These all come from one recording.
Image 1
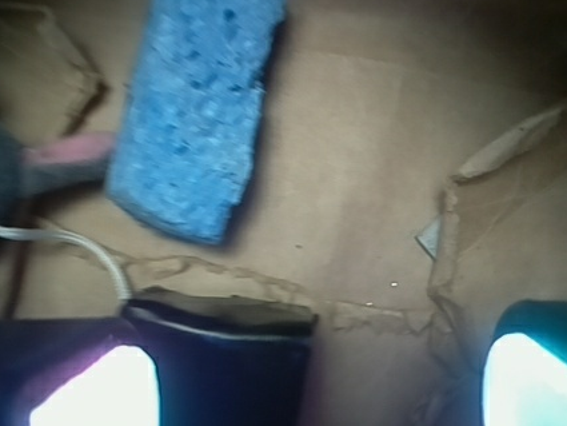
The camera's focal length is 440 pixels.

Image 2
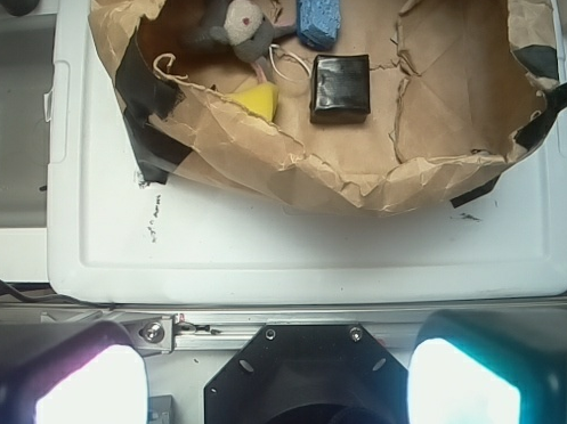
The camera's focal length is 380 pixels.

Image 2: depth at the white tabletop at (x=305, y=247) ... 287 millimeters
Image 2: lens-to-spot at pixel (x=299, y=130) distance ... 292 millimeters
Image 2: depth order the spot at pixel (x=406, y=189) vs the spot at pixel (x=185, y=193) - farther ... the spot at pixel (x=185, y=193)
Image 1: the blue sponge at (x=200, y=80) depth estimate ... 93 millimeters
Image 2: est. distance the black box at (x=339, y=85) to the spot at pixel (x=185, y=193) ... 140 millimeters
